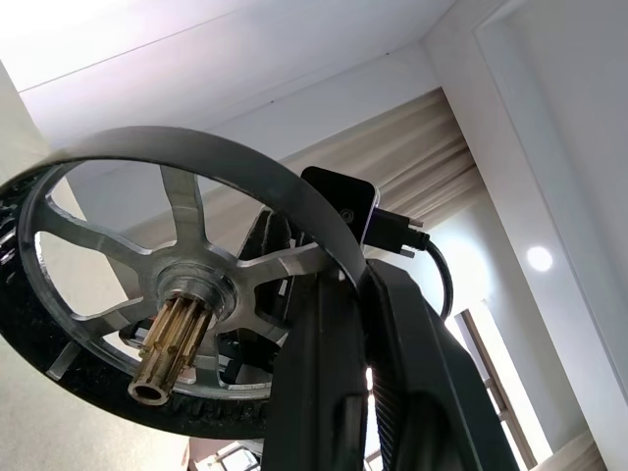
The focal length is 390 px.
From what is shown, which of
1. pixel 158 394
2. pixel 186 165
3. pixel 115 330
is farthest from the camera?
pixel 115 330

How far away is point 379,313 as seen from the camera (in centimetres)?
7.2

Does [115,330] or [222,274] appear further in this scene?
[115,330]

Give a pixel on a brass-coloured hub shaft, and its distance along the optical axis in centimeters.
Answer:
[169,356], 9.1 centimeters

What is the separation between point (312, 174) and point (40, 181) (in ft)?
0.42

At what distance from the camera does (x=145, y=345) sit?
0.09 metres

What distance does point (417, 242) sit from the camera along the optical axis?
0.20 metres

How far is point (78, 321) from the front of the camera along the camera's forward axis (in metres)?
0.12

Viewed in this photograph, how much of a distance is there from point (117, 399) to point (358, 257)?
106mm

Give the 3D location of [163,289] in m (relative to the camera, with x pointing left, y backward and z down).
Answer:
(0.041, -0.102, 0.013)

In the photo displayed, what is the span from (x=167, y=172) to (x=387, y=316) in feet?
0.18

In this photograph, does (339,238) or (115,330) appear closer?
(339,238)

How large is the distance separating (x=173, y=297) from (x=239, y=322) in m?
0.02

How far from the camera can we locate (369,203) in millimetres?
188

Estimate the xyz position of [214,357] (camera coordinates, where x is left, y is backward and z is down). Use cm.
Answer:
(3.5, -13.3, 4.1)

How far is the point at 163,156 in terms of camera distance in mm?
74

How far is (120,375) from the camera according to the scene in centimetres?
13.4

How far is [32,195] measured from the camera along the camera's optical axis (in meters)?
0.09
